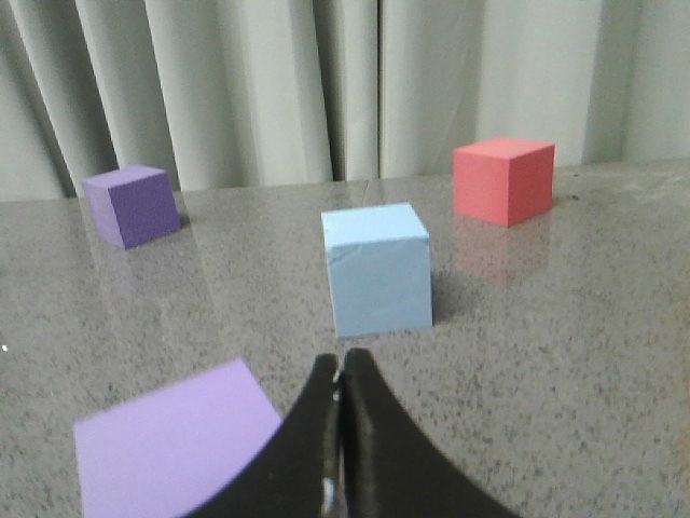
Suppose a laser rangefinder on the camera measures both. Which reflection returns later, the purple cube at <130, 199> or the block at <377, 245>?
the purple cube

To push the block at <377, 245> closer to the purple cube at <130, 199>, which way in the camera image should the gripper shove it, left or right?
left

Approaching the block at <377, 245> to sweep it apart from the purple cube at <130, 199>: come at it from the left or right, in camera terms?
left

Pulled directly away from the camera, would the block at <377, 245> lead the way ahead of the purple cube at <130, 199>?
no

